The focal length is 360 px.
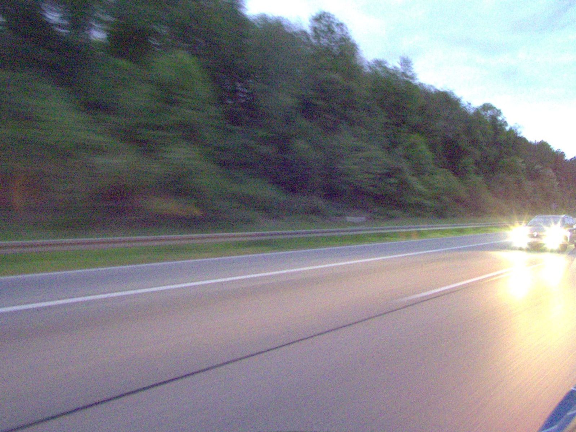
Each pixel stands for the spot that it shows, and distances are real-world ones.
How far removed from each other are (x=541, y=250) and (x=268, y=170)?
72.6ft

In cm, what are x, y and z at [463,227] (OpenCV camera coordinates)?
(1389, 90, 2805)

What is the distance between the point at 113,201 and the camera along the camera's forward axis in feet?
74.9

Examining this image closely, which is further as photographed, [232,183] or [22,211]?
[232,183]

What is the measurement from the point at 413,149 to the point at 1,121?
147 feet

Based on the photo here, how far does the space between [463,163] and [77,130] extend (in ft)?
181

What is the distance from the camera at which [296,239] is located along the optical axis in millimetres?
16688

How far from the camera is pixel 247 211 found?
25.5 meters

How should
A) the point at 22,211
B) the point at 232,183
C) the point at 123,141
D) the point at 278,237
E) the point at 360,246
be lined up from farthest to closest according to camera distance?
the point at 232,183
the point at 123,141
the point at 22,211
the point at 360,246
the point at 278,237

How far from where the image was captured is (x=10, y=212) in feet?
58.3

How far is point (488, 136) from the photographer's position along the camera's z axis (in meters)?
68.3

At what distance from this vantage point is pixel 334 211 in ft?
112

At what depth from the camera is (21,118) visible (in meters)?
20.2

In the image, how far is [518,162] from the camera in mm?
66228

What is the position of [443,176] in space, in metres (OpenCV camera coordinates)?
(19.34, -4.69, 43.97)

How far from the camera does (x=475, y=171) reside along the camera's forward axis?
56.9m

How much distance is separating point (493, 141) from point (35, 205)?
79021 mm

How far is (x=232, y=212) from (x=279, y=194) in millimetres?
6794

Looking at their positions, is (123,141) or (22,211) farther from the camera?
(123,141)

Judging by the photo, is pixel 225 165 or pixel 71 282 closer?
pixel 71 282

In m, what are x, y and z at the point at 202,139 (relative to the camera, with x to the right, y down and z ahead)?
(-6.90, -5.96, 28.83)

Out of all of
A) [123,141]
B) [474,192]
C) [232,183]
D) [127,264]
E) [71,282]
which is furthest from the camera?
[474,192]

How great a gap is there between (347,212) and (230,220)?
670 inches
